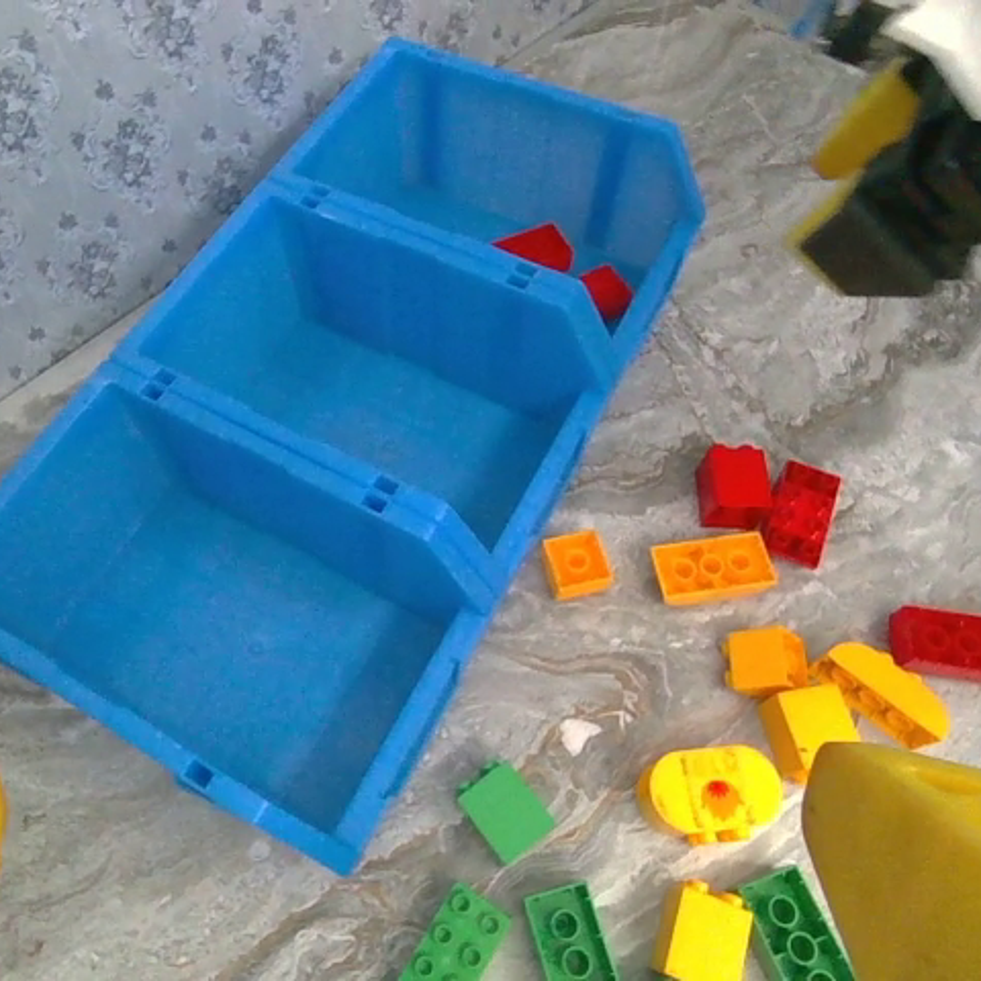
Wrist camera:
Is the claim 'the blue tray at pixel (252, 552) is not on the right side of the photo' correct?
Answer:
yes
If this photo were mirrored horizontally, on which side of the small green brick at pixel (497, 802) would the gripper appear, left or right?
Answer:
right
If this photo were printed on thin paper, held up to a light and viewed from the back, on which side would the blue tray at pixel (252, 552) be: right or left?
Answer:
right
